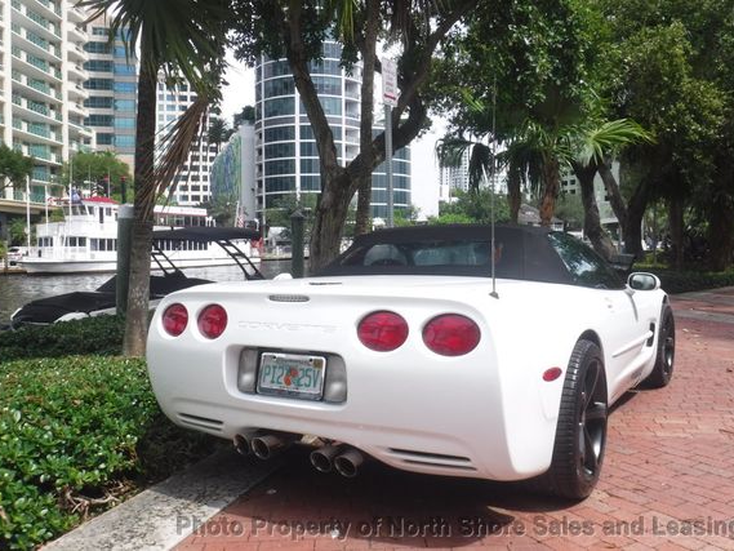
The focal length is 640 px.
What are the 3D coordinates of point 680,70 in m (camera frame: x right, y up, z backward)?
(6.21, 4.06, -12.65)

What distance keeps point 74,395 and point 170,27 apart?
8.89 ft

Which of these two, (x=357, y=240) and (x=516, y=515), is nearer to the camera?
(x=516, y=515)

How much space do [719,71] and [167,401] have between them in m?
14.8

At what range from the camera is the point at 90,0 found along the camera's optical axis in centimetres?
465

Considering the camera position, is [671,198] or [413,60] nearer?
[413,60]

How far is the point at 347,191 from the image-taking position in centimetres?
696

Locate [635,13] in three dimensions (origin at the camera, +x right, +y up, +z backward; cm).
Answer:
(591, 577, -1406)

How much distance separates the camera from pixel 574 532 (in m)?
2.74

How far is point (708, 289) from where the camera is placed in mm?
15845

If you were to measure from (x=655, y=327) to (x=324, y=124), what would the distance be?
4019 mm

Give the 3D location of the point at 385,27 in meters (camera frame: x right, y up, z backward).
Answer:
(0.24, 3.34, -8.64)

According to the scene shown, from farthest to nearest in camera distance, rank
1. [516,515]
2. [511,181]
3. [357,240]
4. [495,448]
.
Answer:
1. [511,181]
2. [357,240]
3. [516,515]
4. [495,448]

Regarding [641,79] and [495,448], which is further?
[641,79]

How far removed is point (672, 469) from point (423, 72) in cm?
484

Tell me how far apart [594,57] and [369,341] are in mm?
7014

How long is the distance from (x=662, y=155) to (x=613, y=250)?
8.69ft

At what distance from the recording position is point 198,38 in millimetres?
4734

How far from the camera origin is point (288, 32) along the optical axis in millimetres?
7552

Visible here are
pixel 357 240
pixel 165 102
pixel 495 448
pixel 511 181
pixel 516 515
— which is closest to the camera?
pixel 495 448

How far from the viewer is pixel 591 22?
7.85 metres

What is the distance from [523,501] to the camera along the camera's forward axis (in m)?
3.04

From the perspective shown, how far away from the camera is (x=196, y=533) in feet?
8.97
